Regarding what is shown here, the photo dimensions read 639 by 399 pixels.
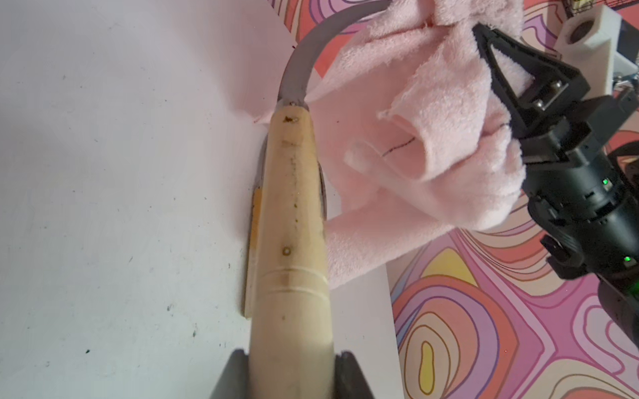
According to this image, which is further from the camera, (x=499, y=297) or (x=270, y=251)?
(x=499, y=297)

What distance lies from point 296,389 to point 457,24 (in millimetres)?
261

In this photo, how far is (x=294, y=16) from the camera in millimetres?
585

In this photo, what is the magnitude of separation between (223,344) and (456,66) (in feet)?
0.885

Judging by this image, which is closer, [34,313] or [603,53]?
[34,313]

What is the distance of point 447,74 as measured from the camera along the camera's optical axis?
244 millimetres

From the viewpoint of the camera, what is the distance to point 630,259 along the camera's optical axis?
11.34 inches

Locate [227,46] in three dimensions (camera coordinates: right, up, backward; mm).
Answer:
(-109, 168, -375)

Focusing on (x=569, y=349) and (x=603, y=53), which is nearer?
(x=603, y=53)

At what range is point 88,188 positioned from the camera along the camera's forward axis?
19.5 cm

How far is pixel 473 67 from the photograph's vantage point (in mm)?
246

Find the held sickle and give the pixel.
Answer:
(292, 206)

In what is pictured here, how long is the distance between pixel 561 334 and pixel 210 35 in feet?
2.537

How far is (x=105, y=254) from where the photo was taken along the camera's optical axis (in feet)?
0.652

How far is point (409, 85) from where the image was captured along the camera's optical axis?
24.6cm

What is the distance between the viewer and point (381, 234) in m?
0.299

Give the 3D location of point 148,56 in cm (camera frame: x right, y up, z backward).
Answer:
(-14.3, 11.2, -26.0)

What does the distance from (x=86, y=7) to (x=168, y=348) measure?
232 millimetres
